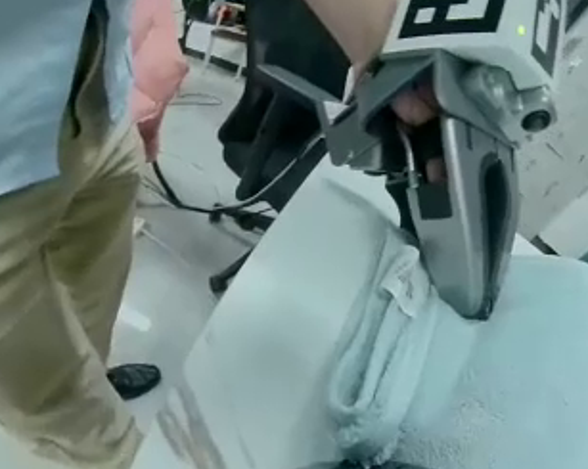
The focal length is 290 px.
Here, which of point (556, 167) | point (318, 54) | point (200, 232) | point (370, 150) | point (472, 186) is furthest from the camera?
point (556, 167)

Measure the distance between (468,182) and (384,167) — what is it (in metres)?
0.066

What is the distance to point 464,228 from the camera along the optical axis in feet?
0.404

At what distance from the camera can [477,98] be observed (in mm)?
124

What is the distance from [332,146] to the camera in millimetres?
210

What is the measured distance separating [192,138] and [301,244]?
1.854 m

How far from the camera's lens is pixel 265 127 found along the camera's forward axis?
68.2 centimetres

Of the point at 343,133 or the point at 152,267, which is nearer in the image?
the point at 343,133

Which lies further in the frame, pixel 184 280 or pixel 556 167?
pixel 556 167

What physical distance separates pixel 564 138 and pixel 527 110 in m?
2.689

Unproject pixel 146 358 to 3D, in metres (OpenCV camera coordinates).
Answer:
(-0.504, 0.375, 0.883)

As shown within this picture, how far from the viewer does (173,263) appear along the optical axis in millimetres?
1150

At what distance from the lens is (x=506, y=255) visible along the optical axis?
0.471 feet

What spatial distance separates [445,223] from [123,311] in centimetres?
110.1

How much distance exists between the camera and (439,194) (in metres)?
0.131

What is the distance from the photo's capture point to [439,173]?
135 mm

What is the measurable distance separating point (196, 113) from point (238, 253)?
1298 millimetres

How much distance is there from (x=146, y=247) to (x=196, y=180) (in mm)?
499

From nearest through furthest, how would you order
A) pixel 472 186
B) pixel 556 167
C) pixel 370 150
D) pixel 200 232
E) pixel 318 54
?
pixel 472 186 < pixel 370 150 < pixel 318 54 < pixel 200 232 < pixel 556 167

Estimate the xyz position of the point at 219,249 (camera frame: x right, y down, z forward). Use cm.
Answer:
(-31.4, 5.8, 125.6)

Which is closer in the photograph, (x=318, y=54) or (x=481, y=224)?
(x=481, y=224)

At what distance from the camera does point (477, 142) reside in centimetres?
13.2

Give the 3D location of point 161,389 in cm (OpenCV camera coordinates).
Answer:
(-44.3, 45.7, 82.5)
